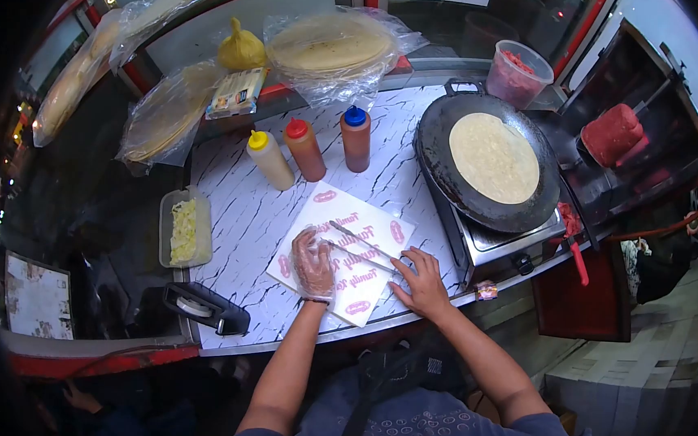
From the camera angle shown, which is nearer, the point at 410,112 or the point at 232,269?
the point at 232,269

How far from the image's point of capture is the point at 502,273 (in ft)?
1.47

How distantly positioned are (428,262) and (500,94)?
24.00 inches

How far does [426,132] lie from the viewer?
449 millimetres

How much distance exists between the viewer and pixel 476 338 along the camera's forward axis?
390mm

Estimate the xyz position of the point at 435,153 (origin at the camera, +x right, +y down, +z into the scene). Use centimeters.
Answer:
(15.9, -12.2, 43.6)

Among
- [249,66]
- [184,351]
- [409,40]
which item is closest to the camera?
[409,40]

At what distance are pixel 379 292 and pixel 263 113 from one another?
59.4 centimetres

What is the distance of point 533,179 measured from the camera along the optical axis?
1.373 ft

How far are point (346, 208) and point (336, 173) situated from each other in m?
0.10

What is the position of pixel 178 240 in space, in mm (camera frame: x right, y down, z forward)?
(-459, 55, 555)

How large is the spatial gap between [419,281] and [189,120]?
532 millimetres

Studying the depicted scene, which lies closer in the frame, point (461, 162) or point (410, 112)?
point (461, 162)

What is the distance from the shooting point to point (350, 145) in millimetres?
502

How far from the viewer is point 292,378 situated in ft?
1.24

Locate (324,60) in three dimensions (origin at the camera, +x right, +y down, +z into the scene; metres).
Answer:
(-0.043, -0.251, 0.341)

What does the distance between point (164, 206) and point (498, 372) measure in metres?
0.85

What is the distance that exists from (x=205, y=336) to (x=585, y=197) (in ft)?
3.80

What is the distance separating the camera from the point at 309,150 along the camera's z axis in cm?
49.4

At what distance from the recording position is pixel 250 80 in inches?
14.21

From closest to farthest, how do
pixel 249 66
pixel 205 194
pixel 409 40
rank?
pixel 409 40, pixel 249 66, pixel 205 194

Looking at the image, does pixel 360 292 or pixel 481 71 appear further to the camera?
pixel 481 71

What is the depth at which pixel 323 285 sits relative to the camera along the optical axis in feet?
1.52
